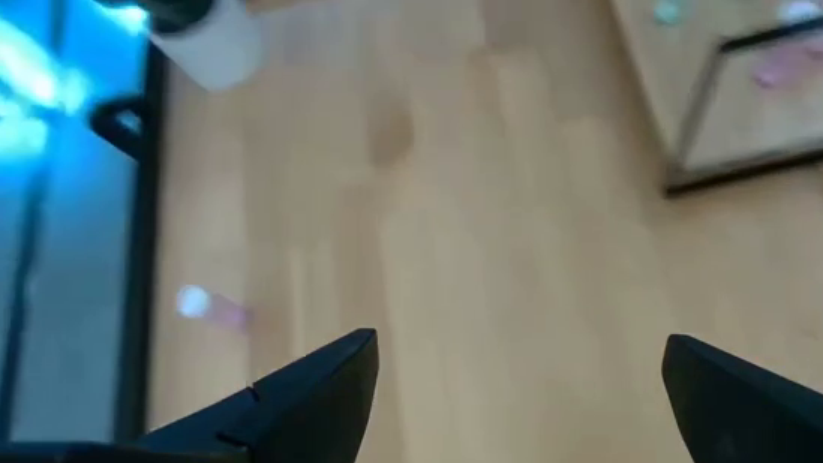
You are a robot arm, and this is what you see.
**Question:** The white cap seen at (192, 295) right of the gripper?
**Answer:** no

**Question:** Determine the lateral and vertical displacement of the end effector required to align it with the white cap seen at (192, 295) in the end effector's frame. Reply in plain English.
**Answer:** The sideways and vertical offset from the gripper's axis to the white cap seen at (192, 295) is 25.0 cm to the left and 10.2 cm down.

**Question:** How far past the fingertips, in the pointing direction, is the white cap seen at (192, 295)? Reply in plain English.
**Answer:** Projected onto the approach axis, the distance from the fingertips to the white cap seen at (192, 295) comes to 27.6 cm.

